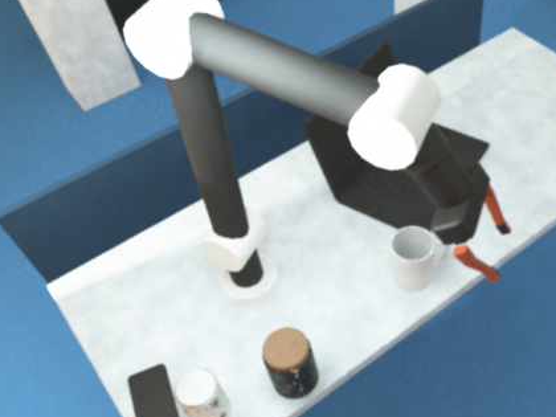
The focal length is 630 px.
Q1. does the jar seen at (290, 363) sit further than 2m away from the lens
(Y/N)
A1. N

Q2. Estimate how far from the lens the mug seen at (415, 249) is. Measure in m. Answer in a sentence.
A2. The mug seen at (415, 249) appears at a camera distance of 1.3m.

Q3. distance from camera to the can seen at (203, 399)? Measure in m. Answer in a sentence.
A3. The estimated depth of the can seen at (203, 399) from the camera is 1.1m.

Q4. How far away from the viewer does the surface at (291, 200) sit? Measure in m. Answer in a sentence.
A4. Along the camera's viewing axis, the surface at (291, 200) is 1.5m out.

Q5. Which of these is closer to the viewer: the surface at (404, 391) or the surface at (396, 225)? Answer in a sentence.
A5. The surface at (404, 391) and the surface at (396, 225) differ in depth, and the closer of them is the surface at (396, 225).

Q6. Is distance camera to the surface at (412, 215) smaller than 0.94m? (Y/N)
A6. N

Q7. The phone seen at (154, 405) — depth? Measure in m. Answer in a sentence.
A7. The camera depth at the phone seen at (154, 405) is 1.2m.

